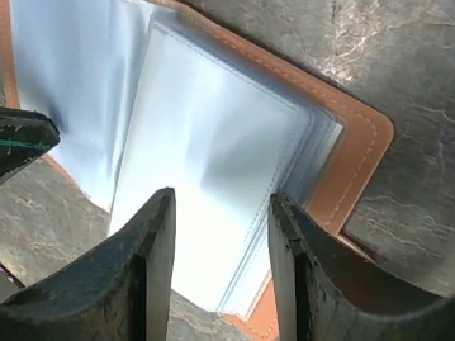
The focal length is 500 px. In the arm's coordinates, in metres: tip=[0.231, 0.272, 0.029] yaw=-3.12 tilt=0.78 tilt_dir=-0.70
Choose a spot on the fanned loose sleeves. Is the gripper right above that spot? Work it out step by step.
Fanned loose sleeves: at (218, 142)
Going straight down, the gripper lands at: (230, 194)
Error right in the image ≈ -0.004 m
Error up in the image ≈ 0.016 m
Image right, in the arm's axes = (cos(yaw), sin(yaw)) = (cos(-3.12), sin(-3.12)) = (-1.000, -0.022)
Image up, in the arm's axes = (-sin(yaw), cos(yaw)) = (0.022, -1.000)
Move = error right × image right + error up × image up = -0.004 × (-1.000, -0.022) + 0.016 × (0.022, -1.000) = (0.004, -0.016) m
Target = tip + move = (0.231, 0.272) + (0.004, -0.016) = (0.235, 0.256) m
Distance to move = √(0.004² + (-0.016)²) = 0.016 m
Lined up (within 0.02 m)? 0.016 < 0.02, so yes
